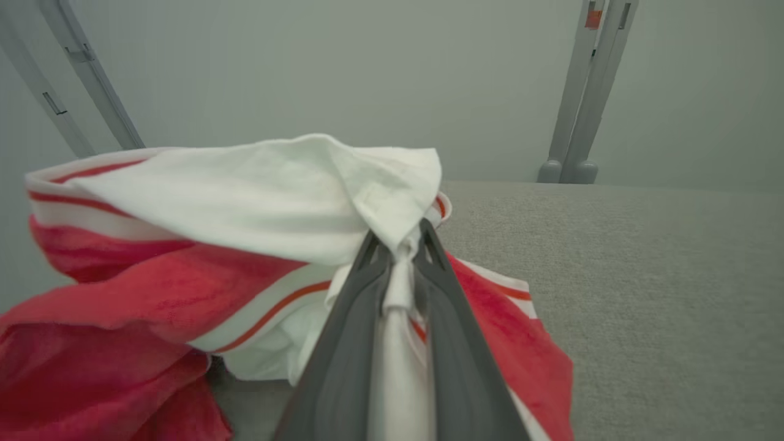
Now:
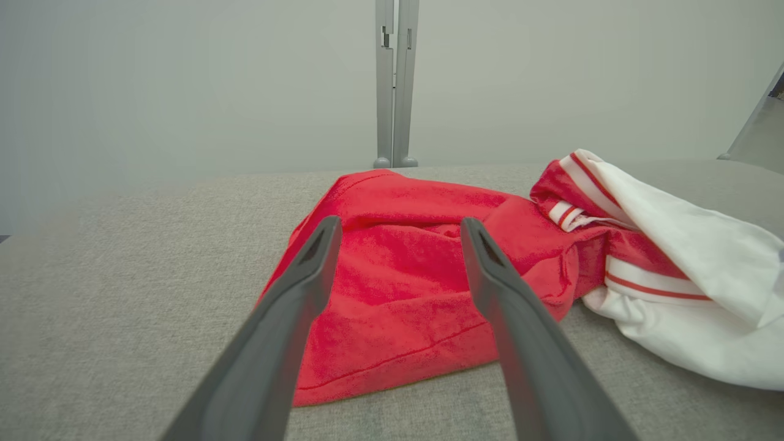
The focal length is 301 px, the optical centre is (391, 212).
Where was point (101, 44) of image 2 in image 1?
[280, 36]
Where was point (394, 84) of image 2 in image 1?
[586, 76]
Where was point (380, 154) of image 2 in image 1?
[550, 156]
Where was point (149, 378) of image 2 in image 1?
out of view
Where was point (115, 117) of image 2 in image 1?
[284, 109]
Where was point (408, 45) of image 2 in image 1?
[620, 24]
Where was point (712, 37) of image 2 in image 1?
out of view
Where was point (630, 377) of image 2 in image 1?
out of view
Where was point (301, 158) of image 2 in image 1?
[454, 158]
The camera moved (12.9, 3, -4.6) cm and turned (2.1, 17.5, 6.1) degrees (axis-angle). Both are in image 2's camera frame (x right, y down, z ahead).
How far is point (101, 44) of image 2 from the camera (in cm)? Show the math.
In image 1: (280, 36)
Lens distortion: too large to triangulate
Depth ≈ 50.0 cm
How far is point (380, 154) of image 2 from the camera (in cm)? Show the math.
In image 1: (550, 156)
Lens distortion: small
Corrected for the turn = (550, 156) rotated by (-2.1, -17.5, -6.1) degrees = (440, 162)
Parallax in x = 440 − 380 = 60 px
Pixels from centre = 440 − 391 = 49 px
Depth = (focal length × move right − pixels from centre × move ahead) ÷ parallax = (301 × 12.9 − 49 × (-4.6)) ÷ 60 = (3882.9 − (-225.4)) ÷ 60 = 4108.3 ÷ 60 = 68.5 cm
